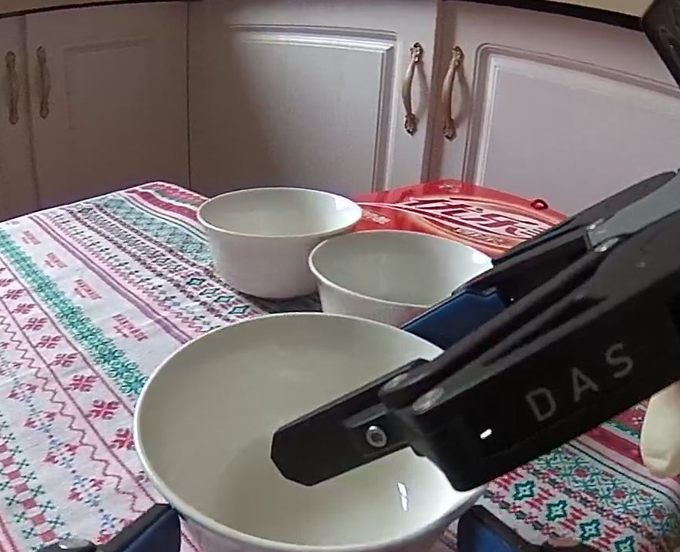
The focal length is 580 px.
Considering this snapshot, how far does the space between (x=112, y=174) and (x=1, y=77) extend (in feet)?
1.118

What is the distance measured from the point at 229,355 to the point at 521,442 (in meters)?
0.115

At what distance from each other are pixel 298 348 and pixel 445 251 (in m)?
0.186

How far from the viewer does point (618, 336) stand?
89 millimetres

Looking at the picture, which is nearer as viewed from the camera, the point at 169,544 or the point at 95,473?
the point at 169,544

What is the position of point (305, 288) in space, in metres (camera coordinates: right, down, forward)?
(-0.022, 0.008, 0.372)

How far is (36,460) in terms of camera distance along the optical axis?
0.231m

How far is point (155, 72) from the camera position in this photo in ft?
3.806

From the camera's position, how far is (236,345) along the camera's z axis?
0.626 ft

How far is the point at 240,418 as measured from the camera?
0.184 meters

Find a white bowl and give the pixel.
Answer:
(280, 414)

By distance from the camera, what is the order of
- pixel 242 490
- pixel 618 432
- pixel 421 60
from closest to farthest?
pixel 242 490 → pixel 618 432 → pixel 421 60

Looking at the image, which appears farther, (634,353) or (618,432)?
(618,432)

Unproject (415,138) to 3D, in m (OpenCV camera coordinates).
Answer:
(0.117, -0.217, 0.886)

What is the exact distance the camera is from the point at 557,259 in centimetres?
18.6

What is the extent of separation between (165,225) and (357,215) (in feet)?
0.656

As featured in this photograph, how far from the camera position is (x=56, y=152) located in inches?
41.35

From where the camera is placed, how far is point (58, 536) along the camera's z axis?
19.3cm
